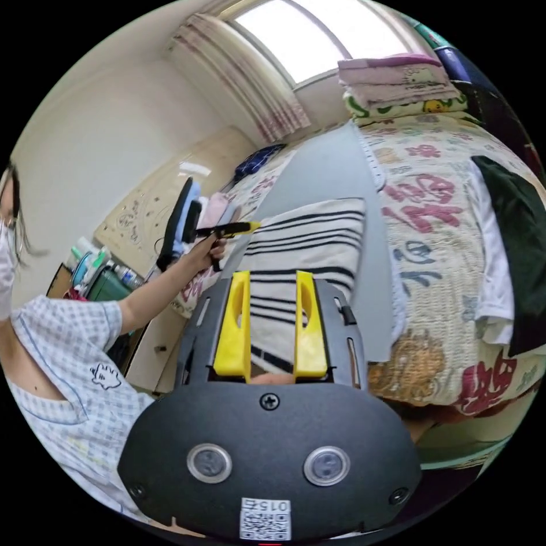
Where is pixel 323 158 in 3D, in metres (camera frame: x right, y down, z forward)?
(0.256, -0.578, 0.692)

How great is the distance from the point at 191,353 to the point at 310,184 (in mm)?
664

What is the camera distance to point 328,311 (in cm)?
8.3

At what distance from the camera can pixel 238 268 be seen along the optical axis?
45.3 cm

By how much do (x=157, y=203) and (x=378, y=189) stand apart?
5.061 feet

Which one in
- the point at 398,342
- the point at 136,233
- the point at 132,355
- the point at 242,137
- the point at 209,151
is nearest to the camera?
the point at 398,342

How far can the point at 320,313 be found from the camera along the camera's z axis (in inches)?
3.21

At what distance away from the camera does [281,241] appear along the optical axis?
1.341 ft

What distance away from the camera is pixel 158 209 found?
113.5 centimetres

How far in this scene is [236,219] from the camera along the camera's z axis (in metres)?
0.827

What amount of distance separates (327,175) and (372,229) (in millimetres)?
385

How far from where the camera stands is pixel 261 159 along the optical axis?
4.833 feet

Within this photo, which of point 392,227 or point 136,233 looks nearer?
point 392,227

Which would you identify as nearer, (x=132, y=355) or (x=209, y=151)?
(x=132, y=355)

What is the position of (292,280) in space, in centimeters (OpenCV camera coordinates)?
(3.8, 1.5, 31.6)

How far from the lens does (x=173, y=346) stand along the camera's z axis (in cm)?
79.1

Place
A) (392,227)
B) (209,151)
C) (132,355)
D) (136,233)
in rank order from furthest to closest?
(209,151) → (136,233) → (132,355) → (392,227)

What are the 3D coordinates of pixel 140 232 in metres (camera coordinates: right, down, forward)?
(-1.071, -0.333, 1.035)

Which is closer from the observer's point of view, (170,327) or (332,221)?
(332,221)

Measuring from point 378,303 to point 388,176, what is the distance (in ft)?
1.420

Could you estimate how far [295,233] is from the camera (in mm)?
395

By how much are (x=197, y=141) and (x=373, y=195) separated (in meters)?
2.002

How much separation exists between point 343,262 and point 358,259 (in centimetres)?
2.7
